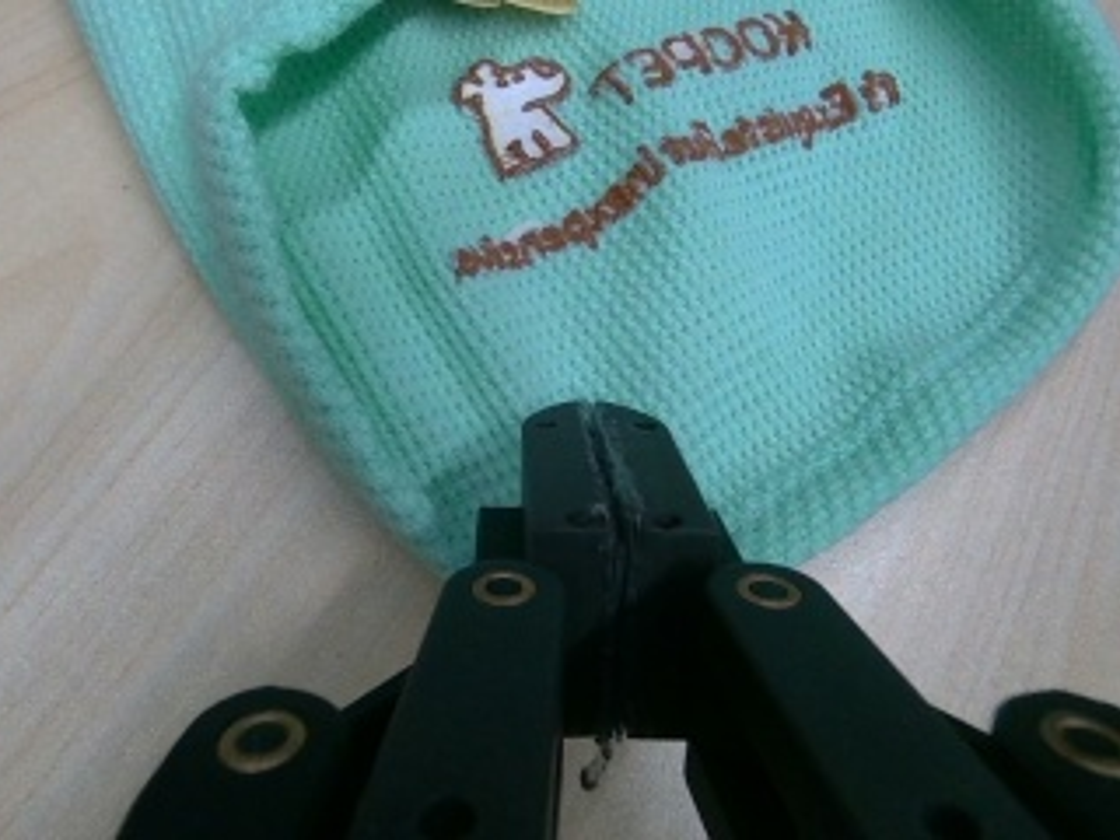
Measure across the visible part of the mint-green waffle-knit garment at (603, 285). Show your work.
True size: about 14.4 cm
Edges: (211, 285), (1107, 285)
Apparent size = 1107 - 211 = 896 px
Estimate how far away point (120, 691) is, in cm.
10.0
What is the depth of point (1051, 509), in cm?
12.2
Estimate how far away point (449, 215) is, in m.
0.103
